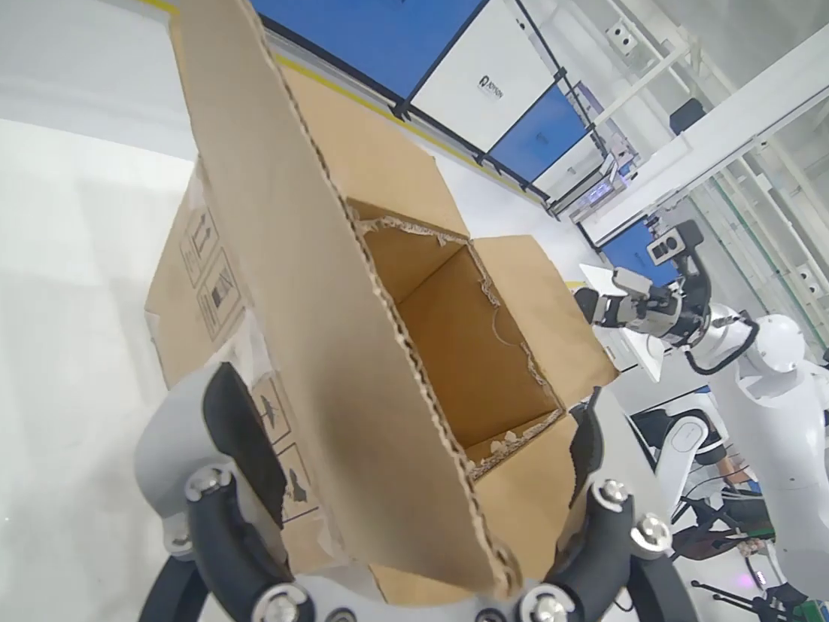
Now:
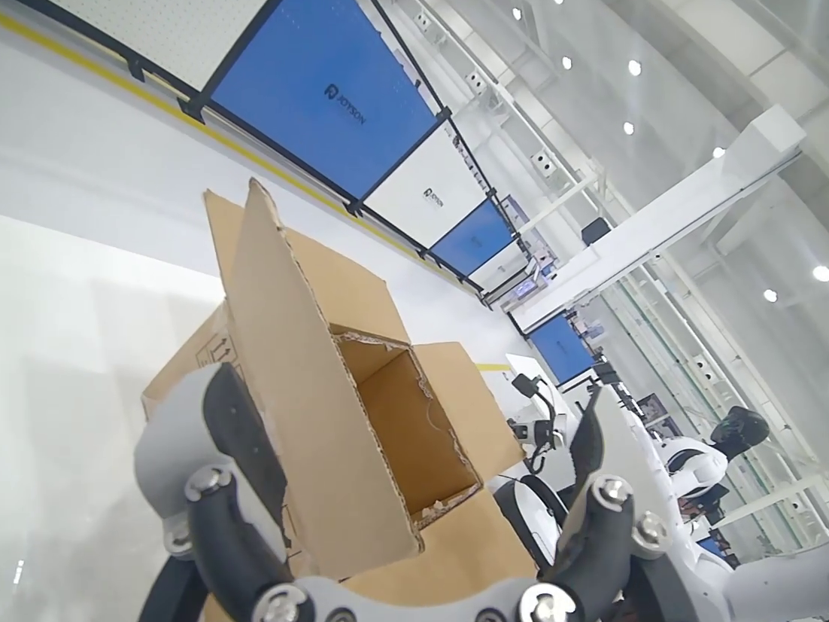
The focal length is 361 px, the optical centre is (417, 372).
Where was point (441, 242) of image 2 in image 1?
[501, 143]
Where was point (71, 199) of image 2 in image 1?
[102, 127]
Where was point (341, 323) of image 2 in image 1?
[375, 203]
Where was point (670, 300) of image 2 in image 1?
[774, 199]
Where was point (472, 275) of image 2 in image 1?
[536, 180]
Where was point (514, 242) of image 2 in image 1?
[587, 135]
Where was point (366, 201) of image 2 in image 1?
[414, 100]
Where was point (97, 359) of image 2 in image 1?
[87, 270]
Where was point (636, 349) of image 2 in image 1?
[730, 258]
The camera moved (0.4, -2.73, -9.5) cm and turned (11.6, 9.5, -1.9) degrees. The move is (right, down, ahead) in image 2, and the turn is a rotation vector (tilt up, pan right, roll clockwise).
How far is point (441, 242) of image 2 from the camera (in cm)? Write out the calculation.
Same point in image 1: (501, 143)
Lens distortion: small
Corrected for the turn = (501, 143) rotated by (-11.6, -9.5, 1.9) degrees = (440, 241)
Disparity in x = 440 - 441 = -1 px, too small to triangulate
Depth by eye ~ 431.6 cm
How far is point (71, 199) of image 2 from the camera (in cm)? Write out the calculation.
Same point in image 1: (102, 127)
Lens distortion: too large to triangulate
Depth by eye ~ 109.7 cm
